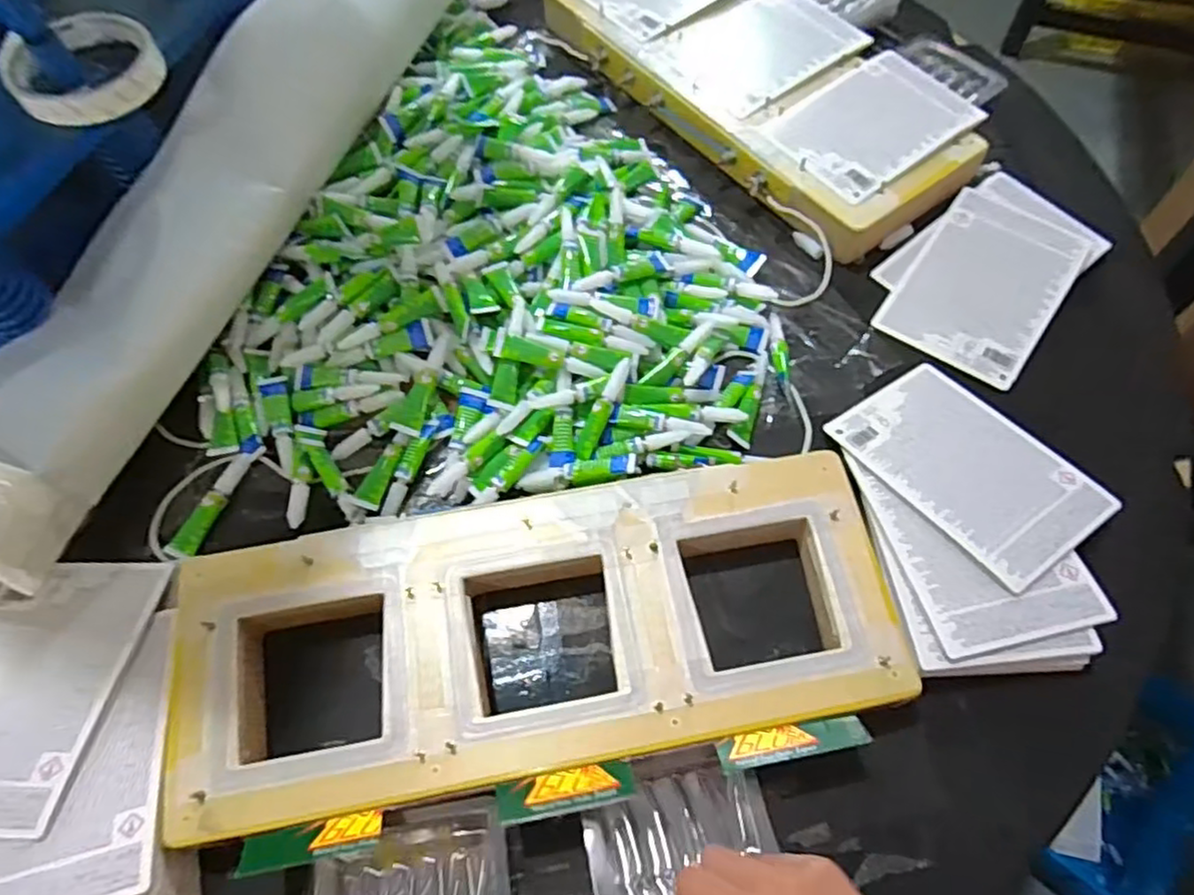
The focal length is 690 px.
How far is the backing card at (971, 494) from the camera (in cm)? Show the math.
Edge pixels: (878, 389), (1070, 551)
True size ≈ 17.8 cm
Apparent size = √((1070 − 878)² + (551 − 389)²) = 251 px
Depth = focal length × true size ÷ apparent size = 690 × 17.8 ÷ 251 = 48.9 cm
